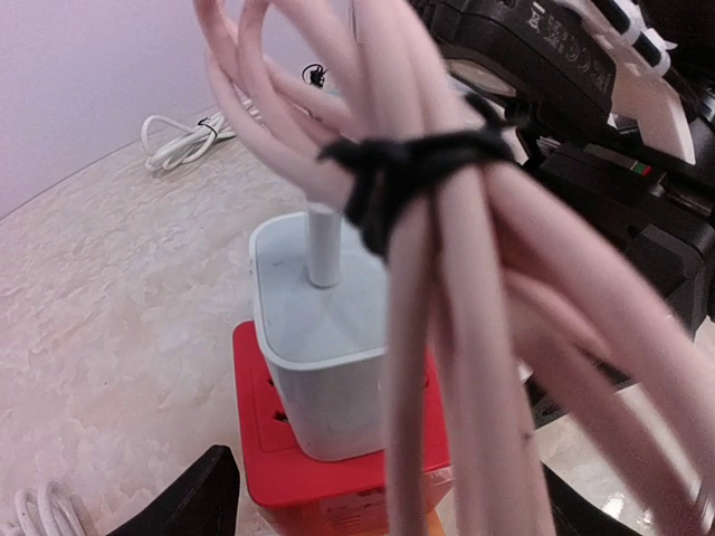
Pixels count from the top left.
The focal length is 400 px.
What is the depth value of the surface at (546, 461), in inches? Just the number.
6.4

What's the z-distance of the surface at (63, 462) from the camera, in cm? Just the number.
16.2

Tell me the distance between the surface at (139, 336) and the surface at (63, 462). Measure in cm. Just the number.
10.0

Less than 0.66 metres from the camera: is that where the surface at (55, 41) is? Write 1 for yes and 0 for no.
1

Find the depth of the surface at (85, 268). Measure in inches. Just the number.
11.4

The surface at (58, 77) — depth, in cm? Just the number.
36.9

